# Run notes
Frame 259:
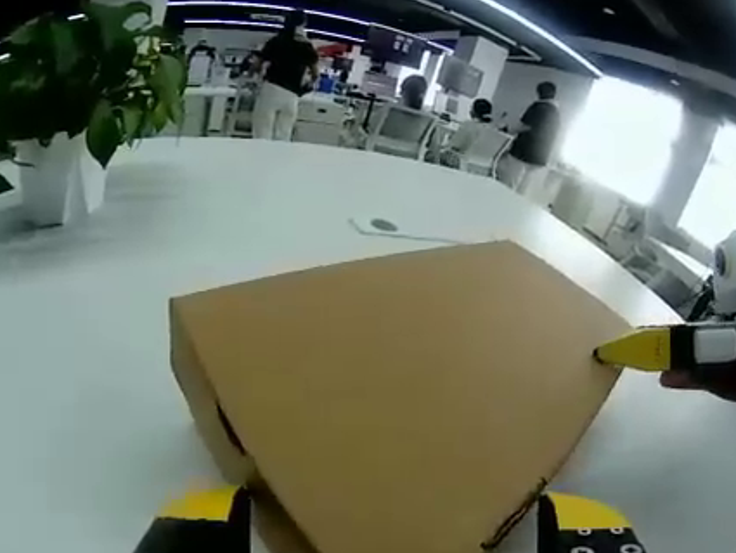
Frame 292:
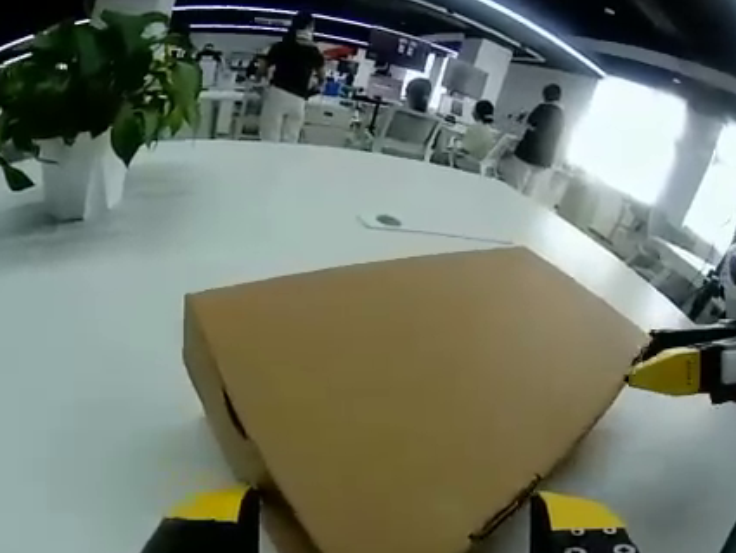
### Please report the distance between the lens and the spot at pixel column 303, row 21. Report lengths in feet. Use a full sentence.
Measured from the camera, the spot at pixel column 303, row 21 is 6.9ft away.

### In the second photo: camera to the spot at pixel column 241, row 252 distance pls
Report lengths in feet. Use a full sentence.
From the lens, the spot at pixel column 241, row 252 is about 1.3ft away.

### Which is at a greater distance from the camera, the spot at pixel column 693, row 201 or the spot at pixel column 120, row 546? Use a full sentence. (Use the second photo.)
Of the spot at pixel column 693, row 201 and the spot at pixel column 120, row 546, the one with the larger depth is the spot at pixel column 693, row 201.

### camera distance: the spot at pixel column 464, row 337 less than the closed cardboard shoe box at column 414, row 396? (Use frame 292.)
No.

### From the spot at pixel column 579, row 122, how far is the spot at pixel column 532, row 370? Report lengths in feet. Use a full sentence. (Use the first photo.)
A string stretched from the spot at pixel column 579, row 122 to the spot at pixel column 532, row 370 would measure 18.1ft.

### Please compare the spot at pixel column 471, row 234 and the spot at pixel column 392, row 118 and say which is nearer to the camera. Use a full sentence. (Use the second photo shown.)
Of the two, the spot at pixel column 471, row 234 and the spot at pixel column 392, row 118, the one nearest the camera is the spot at pixel column 471, row 234.

